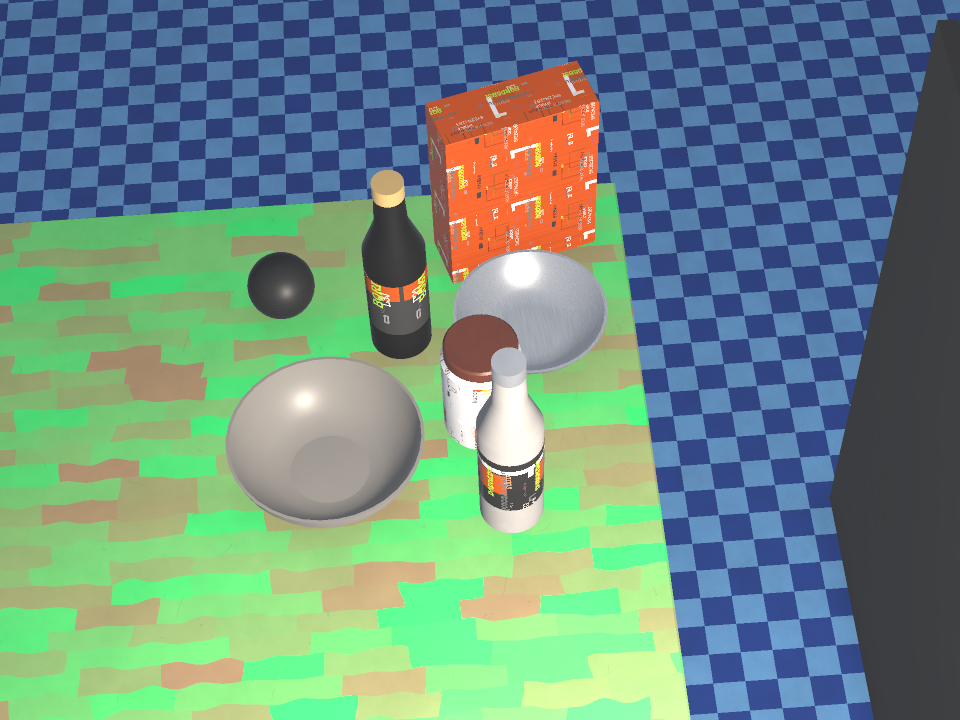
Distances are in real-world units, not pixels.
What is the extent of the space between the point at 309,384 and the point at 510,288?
0.765ft

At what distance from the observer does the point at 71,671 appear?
1771 millimetres

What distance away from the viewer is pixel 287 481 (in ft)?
6.16

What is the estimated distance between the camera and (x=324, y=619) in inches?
70.69

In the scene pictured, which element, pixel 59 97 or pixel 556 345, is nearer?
pixel 556 345

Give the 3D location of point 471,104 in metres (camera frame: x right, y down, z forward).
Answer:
(-0.008, -0.240, 1.872)

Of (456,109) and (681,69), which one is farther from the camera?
(681,69)

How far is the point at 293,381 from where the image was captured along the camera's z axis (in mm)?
1898

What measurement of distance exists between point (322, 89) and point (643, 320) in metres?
0.66

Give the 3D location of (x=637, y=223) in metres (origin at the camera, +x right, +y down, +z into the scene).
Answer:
(0.232, -0.201, 2.941)

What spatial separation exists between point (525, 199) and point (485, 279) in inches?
3.68

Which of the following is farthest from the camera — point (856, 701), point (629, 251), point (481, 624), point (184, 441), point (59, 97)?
point (59, 97)

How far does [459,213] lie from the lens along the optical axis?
1.93 meters

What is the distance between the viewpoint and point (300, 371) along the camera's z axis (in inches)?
74.63

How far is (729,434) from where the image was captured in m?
2.72

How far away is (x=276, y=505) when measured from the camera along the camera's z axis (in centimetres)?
184.3

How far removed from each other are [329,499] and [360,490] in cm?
3.0
